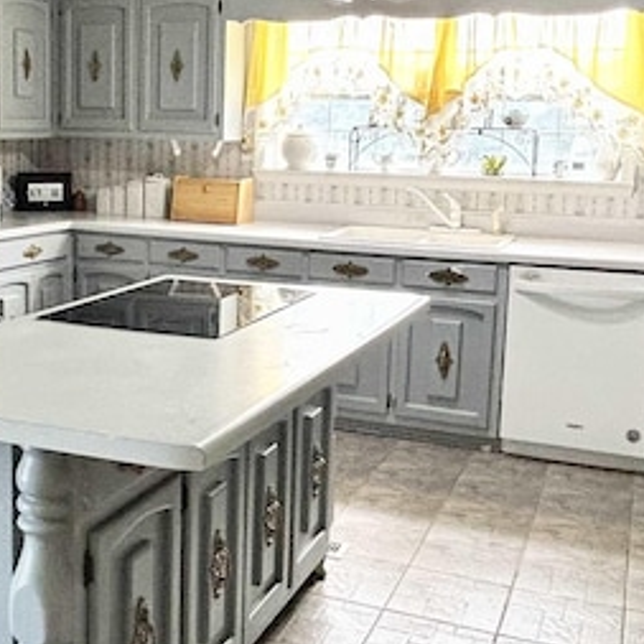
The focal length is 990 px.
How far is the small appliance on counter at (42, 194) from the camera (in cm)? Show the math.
Edge pixels: (11, 191), (74, 191)
True size ≈ 32.2 cm
Size in pixels = 74 - 11 = 63 px
Distance from the camera = focal length × true size / size in pixels = 990 × 32.2 / 63 = 506.0 cm
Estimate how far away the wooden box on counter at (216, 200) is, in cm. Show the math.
Edge pixels: (170, 199), (253, 201)
True size ≈ 40.9 cm
Size in pixels = √((253 - 170)² + (201 - 199)²) = 83 px
Distance from the camera = focal length × true size / size in pixels = 990 × 40.9 / 83 = 487.8 cm
